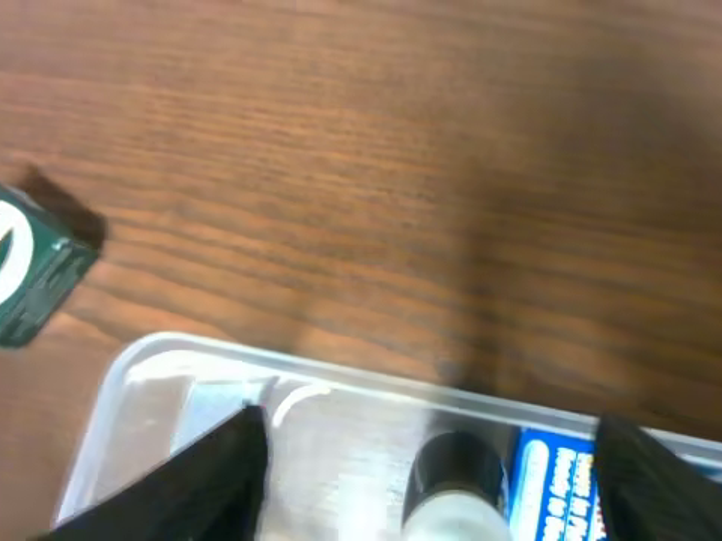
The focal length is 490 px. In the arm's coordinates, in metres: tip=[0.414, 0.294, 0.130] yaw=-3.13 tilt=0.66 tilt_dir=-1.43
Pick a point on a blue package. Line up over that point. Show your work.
Blue package: pixel (552, 511)
Spot straight below the gripper: (459, 409)
Error right in the image ≈ 0.037 m
Error up in the image ≈ -0.034 m
Image right, in the arm's axes = (cos(yaw), sin(yaw)) = (cos(-3.13), sin(-3.13)) = (-1.000, -0.012)
Image up, in the arm's axes = (-sin(yaw), cos(yaw)) = (0.012, -1.000)
Move = error right · image right + error up · image up = 0.037 · (-1.000, -0.012) + (-0.034) · (0.012, -1.000) = (-0.037, 0.034) m
Goal = tip + move = (0.414, 0.294) + (-0.037, 0.034) = (0.377, 0.328) m
Distance to move = √((-0.037)² + 0.034²) = 0.050 m
Lined up already (within 0.02 m)? 0.050 ≥ 0.02, so no
